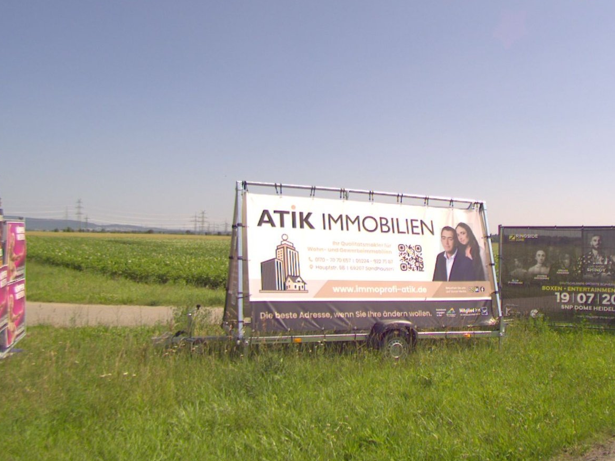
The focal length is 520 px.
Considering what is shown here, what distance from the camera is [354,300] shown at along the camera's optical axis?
279 inches

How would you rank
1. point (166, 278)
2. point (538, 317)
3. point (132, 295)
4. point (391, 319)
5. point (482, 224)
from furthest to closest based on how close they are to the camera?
point (166, 278), point (132, 295), point (538, 317), point (482, 224), point (391, 319)

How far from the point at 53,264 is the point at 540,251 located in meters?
24.3

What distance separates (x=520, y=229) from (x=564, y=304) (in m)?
1.56

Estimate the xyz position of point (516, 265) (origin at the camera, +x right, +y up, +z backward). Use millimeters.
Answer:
(4028, -647, -9802)

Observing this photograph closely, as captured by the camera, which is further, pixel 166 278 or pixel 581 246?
pixel 166 278

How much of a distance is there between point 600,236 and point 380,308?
4902 millimetres

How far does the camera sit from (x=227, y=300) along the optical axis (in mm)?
7493

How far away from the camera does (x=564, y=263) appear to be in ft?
31.0

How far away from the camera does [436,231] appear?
7.79 meters

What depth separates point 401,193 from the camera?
25.7ft

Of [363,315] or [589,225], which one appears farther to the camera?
[589,225]

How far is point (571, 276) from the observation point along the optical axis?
9.40m

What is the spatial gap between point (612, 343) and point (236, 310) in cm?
581

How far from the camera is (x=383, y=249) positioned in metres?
7.49

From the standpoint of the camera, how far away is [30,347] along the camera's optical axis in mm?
6998

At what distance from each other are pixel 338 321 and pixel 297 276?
79 cm

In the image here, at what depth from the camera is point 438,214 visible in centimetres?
799

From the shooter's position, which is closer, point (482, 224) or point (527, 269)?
point (482, 224)

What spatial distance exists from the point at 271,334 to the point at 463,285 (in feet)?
9.63

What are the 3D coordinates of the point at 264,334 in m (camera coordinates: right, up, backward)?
(-0.56, -1.35, -7.05)

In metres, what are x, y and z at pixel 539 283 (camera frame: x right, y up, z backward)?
(4.41, -0.97, -9.63)

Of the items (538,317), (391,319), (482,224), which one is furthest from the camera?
(538,317)
